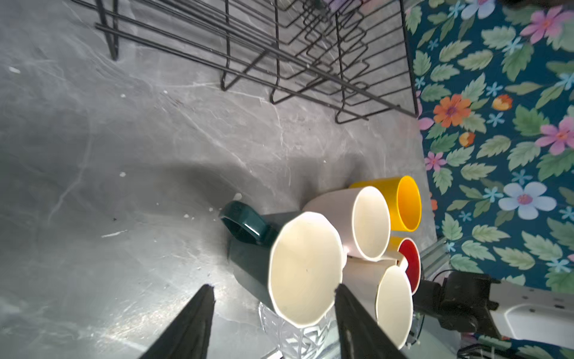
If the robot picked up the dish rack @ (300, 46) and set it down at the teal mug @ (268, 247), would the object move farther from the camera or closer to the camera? Closer
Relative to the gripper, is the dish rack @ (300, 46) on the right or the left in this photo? Right
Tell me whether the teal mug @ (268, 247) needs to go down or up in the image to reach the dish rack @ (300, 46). Up
